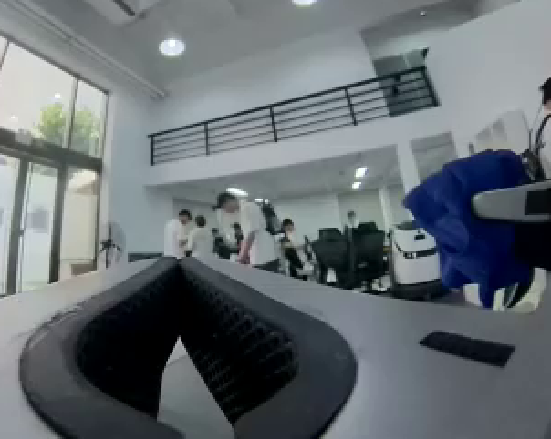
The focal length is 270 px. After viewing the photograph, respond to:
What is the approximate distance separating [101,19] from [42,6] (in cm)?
144.9

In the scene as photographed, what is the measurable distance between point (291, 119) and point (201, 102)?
6.851 ft

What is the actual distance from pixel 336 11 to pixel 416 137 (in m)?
3.096

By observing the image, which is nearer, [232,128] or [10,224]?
[10,224]

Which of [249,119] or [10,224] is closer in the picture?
[10,224]

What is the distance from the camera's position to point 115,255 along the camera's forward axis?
4.558 m

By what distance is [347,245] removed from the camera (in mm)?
3664

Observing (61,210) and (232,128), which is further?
(232,128)

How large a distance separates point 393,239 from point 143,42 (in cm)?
641.7

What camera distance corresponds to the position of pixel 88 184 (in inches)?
175.34

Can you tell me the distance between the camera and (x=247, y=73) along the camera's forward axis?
5424 mm

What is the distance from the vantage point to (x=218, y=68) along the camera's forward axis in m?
5.575

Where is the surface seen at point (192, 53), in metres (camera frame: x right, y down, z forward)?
(-1.838, -3.993, 5.682)

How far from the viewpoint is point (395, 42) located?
6.355 meters

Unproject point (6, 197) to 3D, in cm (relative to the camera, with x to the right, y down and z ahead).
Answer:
(-386.4, -0.5, 288.5)

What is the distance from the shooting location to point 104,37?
4.058 m

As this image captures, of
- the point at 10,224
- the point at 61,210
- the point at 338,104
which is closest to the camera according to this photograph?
the point at 10,224

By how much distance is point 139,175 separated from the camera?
219.88 inches

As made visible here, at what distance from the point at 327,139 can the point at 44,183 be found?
5.052 m

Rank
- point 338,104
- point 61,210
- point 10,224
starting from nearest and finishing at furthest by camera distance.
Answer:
point 10,224, point 61,210, point 338,104

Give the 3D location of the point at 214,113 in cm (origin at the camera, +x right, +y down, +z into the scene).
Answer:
(-123.5, -223.8, 556.8)

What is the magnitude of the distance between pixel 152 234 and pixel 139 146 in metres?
2.060

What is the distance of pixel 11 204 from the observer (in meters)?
2.983
